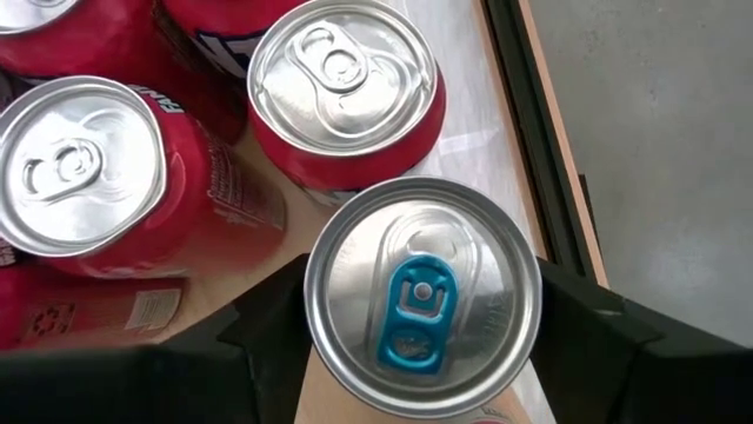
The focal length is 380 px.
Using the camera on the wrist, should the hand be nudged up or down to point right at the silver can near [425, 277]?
In the gripper's camera frame, the direction toward the silver can near [425, 277] is up.

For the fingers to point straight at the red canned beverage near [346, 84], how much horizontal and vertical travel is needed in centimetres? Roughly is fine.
Getting the TCP in line with the red canned beverage near [346, 84] takes 2 cm to the left and 5 cm up.

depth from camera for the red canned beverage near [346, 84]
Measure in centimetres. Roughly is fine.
From the lens, the red canned beverage near [346, 84] is about 11 cm away.

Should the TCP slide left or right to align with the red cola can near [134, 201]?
With the gripper as reference, the red cola can near [134, 201] sits to the left.

